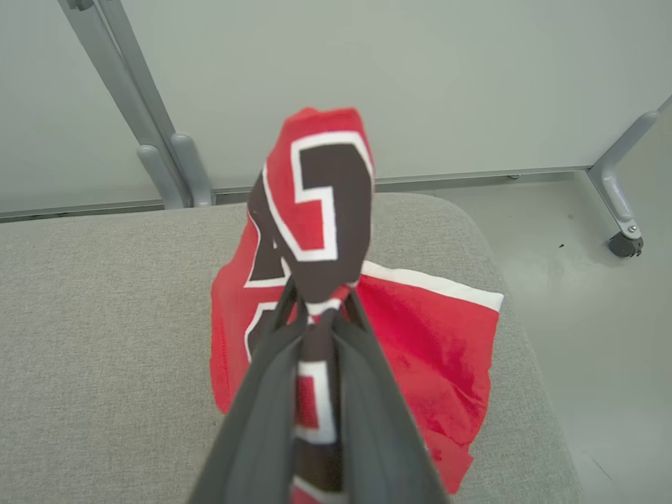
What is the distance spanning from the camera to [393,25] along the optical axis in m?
0.482

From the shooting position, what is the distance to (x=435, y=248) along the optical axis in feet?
1.226

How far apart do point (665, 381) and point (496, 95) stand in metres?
0.598

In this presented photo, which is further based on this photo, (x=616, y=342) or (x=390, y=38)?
(x=616, y=342)

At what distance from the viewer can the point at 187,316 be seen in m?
0.310

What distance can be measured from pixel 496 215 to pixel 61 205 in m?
0.954

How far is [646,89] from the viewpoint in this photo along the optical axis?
63.5 cm

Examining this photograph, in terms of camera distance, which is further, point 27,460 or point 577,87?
point 577,87

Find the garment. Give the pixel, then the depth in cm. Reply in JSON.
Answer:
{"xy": [322, 203], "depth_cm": 8.5}

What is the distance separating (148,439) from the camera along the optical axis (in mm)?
258

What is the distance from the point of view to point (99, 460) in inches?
9.73

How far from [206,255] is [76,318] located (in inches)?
5.23

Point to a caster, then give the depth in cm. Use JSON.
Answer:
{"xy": [625, 246], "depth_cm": 76.3}

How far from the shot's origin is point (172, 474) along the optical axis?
0.817ft

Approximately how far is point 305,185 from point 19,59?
1.968ft

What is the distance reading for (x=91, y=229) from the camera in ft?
1.185

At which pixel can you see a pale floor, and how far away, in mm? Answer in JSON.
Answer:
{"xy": [663, 364], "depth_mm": 663}

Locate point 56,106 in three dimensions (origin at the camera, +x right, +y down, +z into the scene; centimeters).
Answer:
(-43.6, -22.9, 48.8)

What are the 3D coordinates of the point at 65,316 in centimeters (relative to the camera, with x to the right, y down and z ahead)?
(-25.5, 6.2, 30.0)

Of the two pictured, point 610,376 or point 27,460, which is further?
point 610,376
